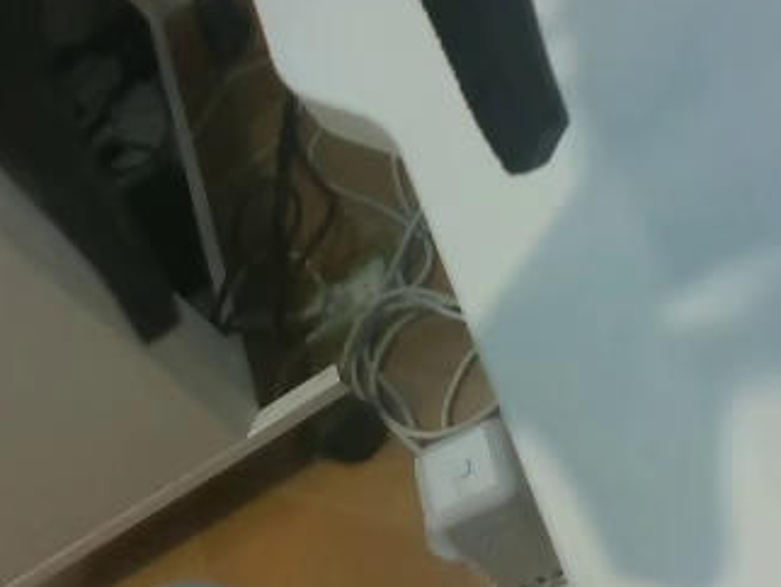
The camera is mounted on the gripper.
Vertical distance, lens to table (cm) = 21.7
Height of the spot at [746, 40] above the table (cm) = 0.0
